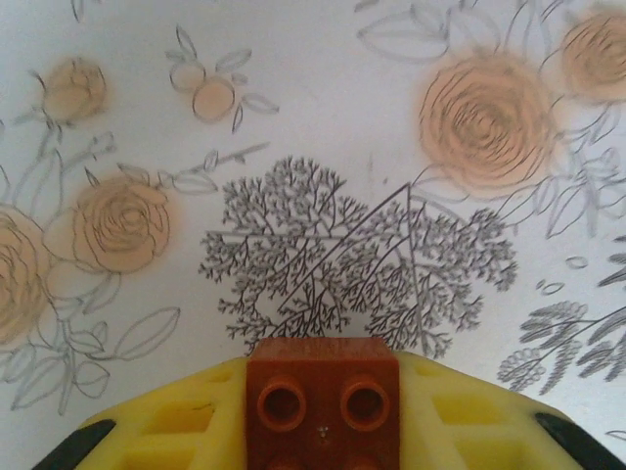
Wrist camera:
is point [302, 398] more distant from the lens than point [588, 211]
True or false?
False
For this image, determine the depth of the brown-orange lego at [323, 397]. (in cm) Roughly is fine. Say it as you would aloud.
Eight centimetres
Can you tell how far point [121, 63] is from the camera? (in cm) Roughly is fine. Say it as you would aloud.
Eleven centimetres
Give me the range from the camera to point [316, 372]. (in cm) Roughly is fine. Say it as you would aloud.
Eight centimetres
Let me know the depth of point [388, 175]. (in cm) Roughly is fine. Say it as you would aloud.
Eleven centimetres
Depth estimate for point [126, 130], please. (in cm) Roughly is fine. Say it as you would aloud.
Eleven centimetres
